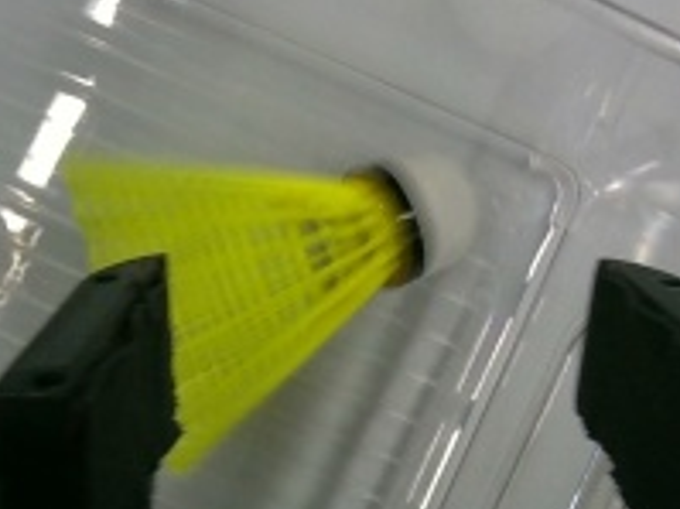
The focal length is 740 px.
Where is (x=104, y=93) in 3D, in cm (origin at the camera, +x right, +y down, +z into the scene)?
(-5.7, -3.8, 17.7)

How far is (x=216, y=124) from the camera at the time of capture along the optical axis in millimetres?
179

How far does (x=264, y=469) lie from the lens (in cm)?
17.9

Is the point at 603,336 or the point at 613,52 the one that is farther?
the point at 613,52

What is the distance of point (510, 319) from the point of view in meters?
0.182

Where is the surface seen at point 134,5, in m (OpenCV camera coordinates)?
(-0.049, -0.060, 0.178)

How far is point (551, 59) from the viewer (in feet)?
0.601

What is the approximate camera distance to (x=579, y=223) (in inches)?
7.22

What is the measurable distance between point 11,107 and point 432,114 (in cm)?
10.1

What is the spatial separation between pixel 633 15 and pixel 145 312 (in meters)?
0.149

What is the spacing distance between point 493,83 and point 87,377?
0.138m

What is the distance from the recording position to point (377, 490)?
0.180 m

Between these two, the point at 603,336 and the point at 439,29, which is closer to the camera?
the point at 603,336

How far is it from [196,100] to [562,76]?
88mm

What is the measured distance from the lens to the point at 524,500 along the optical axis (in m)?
0.182

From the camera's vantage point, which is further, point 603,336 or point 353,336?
point 353,336

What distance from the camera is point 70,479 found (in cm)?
6.8

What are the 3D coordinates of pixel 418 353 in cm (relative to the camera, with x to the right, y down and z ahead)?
(1.9, 2.4, 18.1)

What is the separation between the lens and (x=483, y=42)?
18.2 cm

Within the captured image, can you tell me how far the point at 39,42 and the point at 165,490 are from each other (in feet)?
0.369

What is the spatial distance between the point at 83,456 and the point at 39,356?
0.012m
